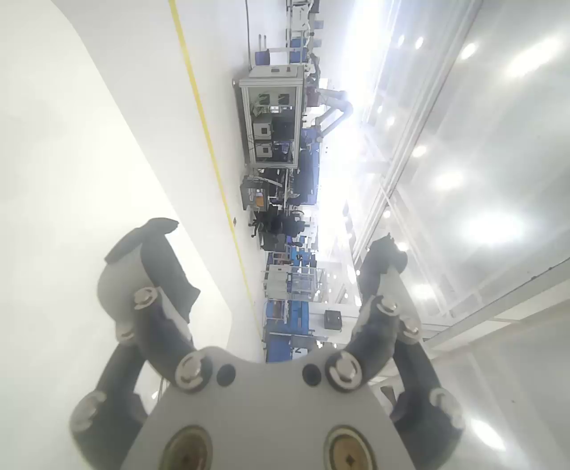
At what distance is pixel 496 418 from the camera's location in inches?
200.51

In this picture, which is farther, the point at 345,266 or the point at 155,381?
the point at 345,266

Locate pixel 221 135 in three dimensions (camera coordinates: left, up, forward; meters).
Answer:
(0.652, 1.217, 2.476)

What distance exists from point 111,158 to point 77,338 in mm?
241

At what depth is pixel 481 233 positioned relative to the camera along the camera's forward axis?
540.6 centimetres

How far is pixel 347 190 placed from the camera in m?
8.108

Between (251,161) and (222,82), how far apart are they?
46.16 inches

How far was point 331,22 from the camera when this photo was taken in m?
7.234

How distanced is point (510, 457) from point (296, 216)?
7.770 metres

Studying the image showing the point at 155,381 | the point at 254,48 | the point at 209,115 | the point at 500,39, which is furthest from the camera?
the point at 500,39

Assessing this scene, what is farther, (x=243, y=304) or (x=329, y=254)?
(x=329, y=254)

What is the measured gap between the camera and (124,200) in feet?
1.012

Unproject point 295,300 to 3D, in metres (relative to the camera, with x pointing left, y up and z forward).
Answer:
(-0.730, -2.244, 6.652)

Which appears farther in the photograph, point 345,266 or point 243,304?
point 345,266

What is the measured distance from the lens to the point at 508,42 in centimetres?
505.7

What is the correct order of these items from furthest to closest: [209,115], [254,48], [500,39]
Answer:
[500,39]
[254,48]
[209,115]

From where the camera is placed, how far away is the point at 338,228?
310.16 inches

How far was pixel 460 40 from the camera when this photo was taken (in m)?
5.877

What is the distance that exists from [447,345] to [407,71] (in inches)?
370.58

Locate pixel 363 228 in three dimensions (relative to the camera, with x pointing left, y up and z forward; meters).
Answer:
(-3.658, 0.201, 8.147)

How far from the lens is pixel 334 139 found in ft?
24.503

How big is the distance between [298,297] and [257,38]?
21.713 feet

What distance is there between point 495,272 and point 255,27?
7898 mm
